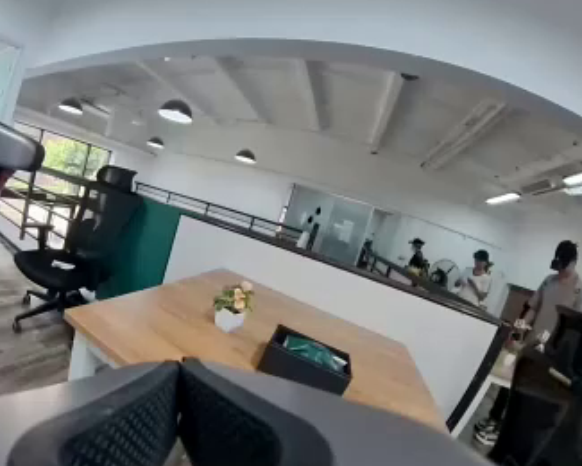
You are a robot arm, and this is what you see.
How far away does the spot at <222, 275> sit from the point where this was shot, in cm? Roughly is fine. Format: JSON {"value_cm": 133}
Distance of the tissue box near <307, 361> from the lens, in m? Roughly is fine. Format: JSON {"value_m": 0.62}
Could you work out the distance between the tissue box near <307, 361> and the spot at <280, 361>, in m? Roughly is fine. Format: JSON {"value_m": 0.06}
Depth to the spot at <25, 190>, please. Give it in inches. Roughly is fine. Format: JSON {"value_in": 81}
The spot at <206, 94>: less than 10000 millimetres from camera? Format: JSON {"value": true}
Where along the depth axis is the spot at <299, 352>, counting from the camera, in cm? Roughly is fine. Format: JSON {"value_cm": 66}
